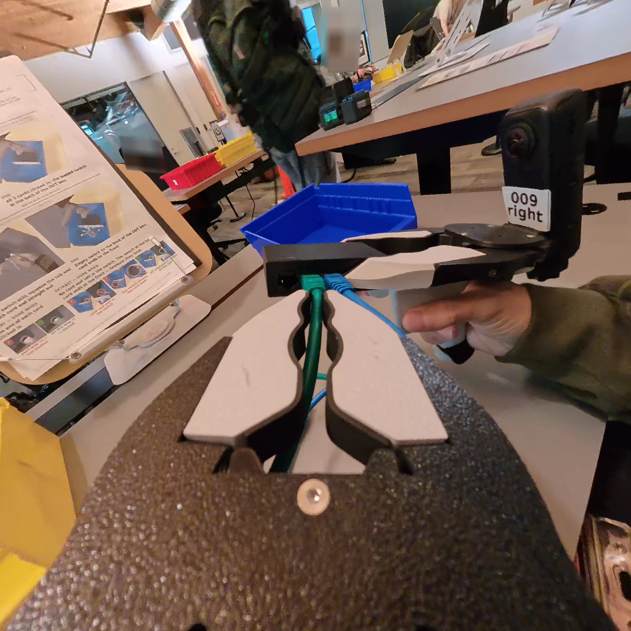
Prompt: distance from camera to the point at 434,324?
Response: It's 182 millimeters away.

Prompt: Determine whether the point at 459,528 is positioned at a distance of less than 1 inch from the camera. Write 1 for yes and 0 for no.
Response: 0

